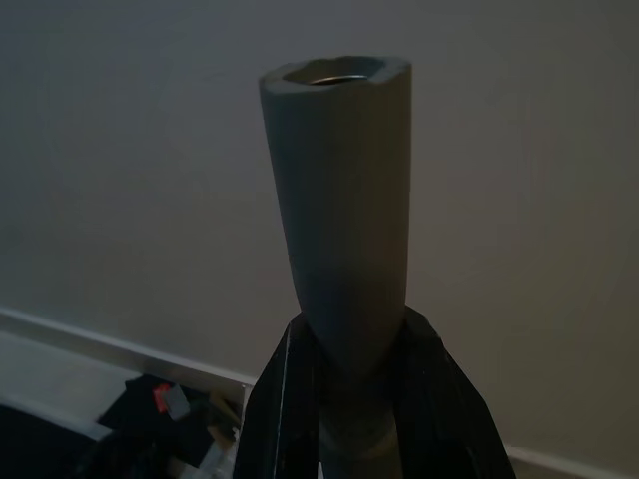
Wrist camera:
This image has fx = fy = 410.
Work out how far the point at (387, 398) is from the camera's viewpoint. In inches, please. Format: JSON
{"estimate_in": 3.5}

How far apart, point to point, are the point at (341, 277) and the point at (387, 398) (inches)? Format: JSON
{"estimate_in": 1.4}

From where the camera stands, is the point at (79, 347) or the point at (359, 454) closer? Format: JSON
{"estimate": "point at (359, 454)"}

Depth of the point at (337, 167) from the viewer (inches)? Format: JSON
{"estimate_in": 2.4}

